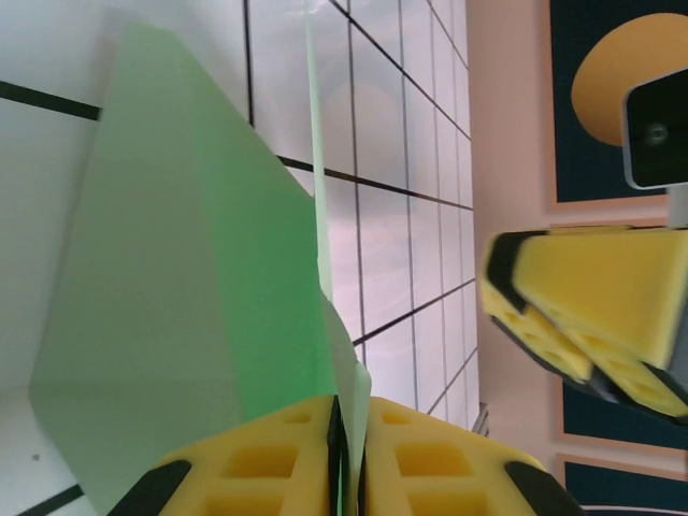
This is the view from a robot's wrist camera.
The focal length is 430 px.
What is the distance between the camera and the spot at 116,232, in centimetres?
Somewhere near 12.3 cm.
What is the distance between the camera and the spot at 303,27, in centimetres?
Somewhere near 21.3 cm.
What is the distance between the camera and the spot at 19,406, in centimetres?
Somewhere near 9.9 cm.
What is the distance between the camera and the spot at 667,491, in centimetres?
Somewhere near 57.9 cm.
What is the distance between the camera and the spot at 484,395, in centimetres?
Somewhere near 67.4 cm.
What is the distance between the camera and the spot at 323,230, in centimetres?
Somewhere near 22.3 cm.
